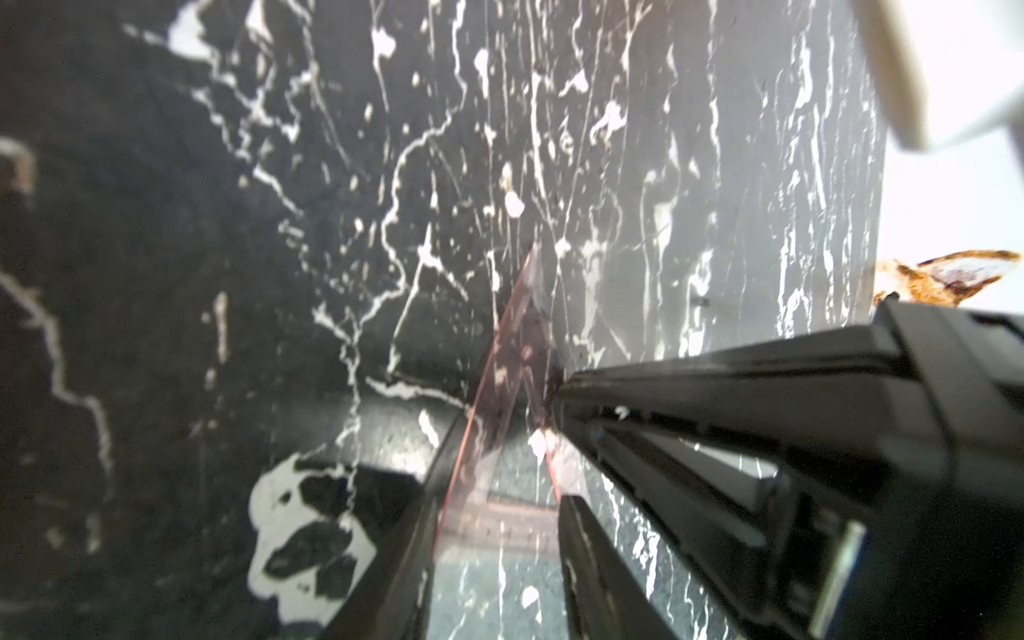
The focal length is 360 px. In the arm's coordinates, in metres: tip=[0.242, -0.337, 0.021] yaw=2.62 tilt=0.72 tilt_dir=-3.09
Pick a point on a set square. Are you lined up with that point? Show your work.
Set square: at (509, 354)
Spot straight below the gripper: (474, 492)
Gap right in the picture ~ 0.013 m
Gap up in the picture ~ 0.037 m
Picture right, in the arm's axes = (cos(yaw), sin(yaw)) = (cos(2.62), sin(2.62)) = (-0.867, 0.498)
Picture up, in the arm's axes = (-sin(yaw), cos(yaw)) = (-0.498, -0.867)
Move = gap right * picture right + gap up * picture up = 0.013 * (-0.867, 0.498) + 0.037 * (-0.498, -0.867) = (-0.030, -0.026) m
New position = tip + move = (0.242, -0.337) + (-0.030, -0.026) = (0.212, -0.363) m
Distance to move = sqrt((-0.030)**2 + (-0.026)**2) = 0.040 m
Lined up (within 0.02 m)? 0.040 >= 0.02, so no
